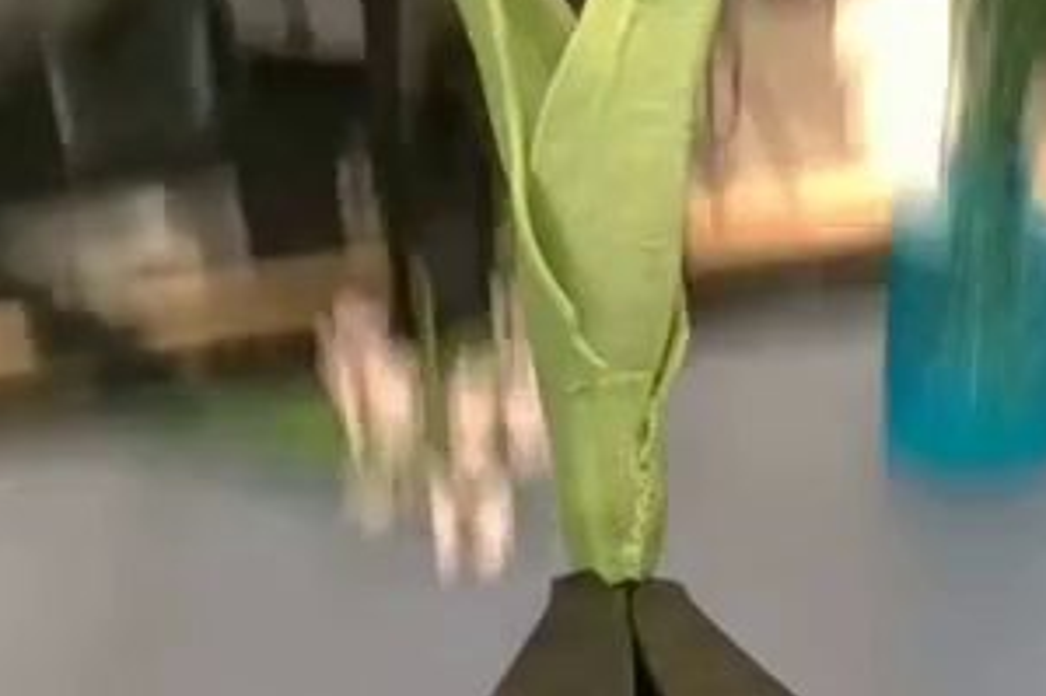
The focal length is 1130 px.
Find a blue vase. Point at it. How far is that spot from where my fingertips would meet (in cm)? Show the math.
Where the fingertips would meet: at (624, 633), depth ≈ 10.9 cm
Blue vase: at (995, 250), depth ≈ 34.5 cm
Forward = object depth - fingertip depth = 34.5 - 10.9 = 23.6 cm
Right of the fingertips ≈ 13.7 cm
Down from the fingertips ≈ -7.7 cm
Straight-line distance = √(forward² + right² + down²) = √(23.6² + 13.7² + (-7.7)²) = 28.4 cm
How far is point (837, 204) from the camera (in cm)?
56.4
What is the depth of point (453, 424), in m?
0.386
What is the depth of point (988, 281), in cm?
34.9
